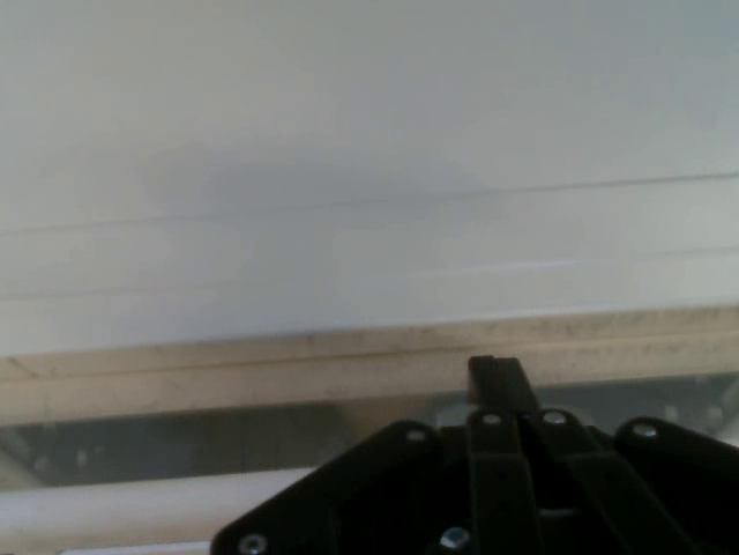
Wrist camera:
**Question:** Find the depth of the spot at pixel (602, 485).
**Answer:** It's roughly 108mm from the lens.

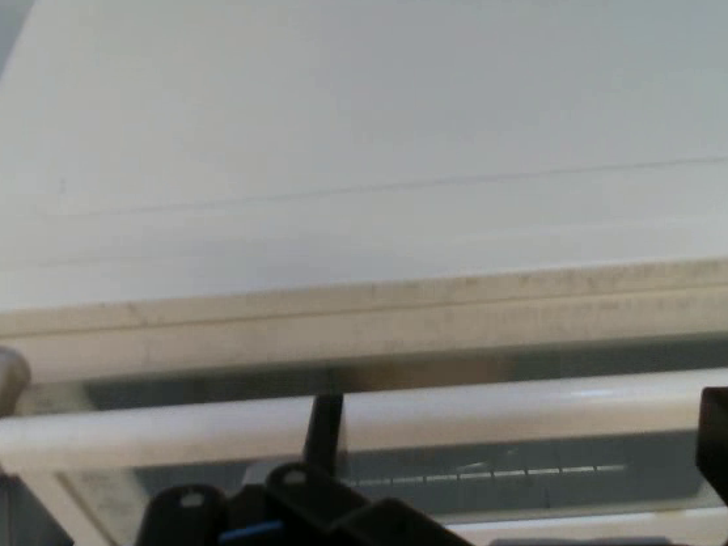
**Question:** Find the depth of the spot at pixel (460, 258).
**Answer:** It's roughly 337mm from the lens.

